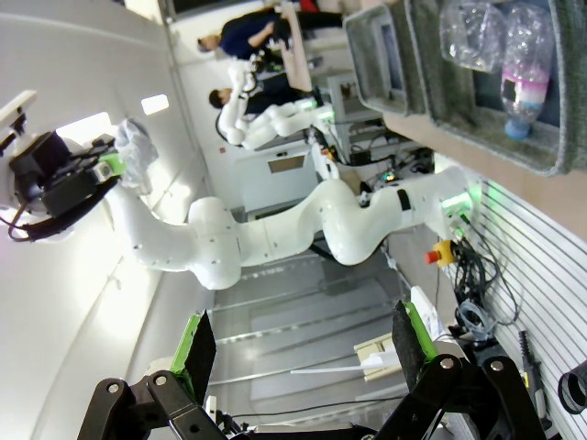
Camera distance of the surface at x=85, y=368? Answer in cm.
164.8 cm
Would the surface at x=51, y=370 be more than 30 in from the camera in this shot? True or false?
true
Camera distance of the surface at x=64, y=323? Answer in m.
1.601 m
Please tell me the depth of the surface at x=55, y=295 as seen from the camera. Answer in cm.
159.7 cm
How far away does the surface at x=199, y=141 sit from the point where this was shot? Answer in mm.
5239 mm
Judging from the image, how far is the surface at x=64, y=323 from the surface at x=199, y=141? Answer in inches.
163.3 in
